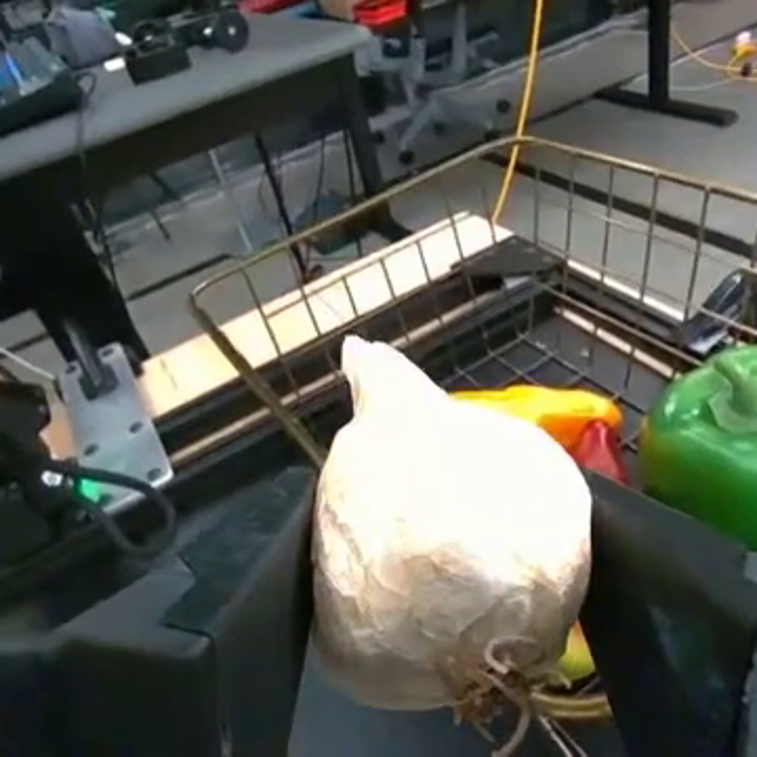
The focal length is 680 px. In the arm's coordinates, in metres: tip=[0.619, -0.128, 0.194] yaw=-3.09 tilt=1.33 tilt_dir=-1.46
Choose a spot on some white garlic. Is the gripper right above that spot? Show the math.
White garlic: pixel (446, 535)
Where the gripper would land: (450, 495)
Error right in the picture ≈ 0.000 m
Error up in the picture ≈ -0.021 m
Picture right, in the arm's axes = (cos(yaw), sin(yaw)) = (cos(-3.09), sin(-3.09)) = (-0.999, -0.052)
Picture up, in the arm's axes = (-sin(yaw), cos(yaw)) = (0.052, -0.999)
Move = error right · picture right + error up · picture up = 0.000 · (-0.999, -0.052) + (-0.021) · (0.052, -0.999) = (-0.001, 0.021) m
New position = tip + move = (0.619, -0.128) + (-0.001, 0.021) = (0.618, -0.107) m
Distance to move = √((-0.001)² + 0.021²) = 0.021 m
Lined up (within 0.02 m)? 0.021 ≥ 0.02, so no
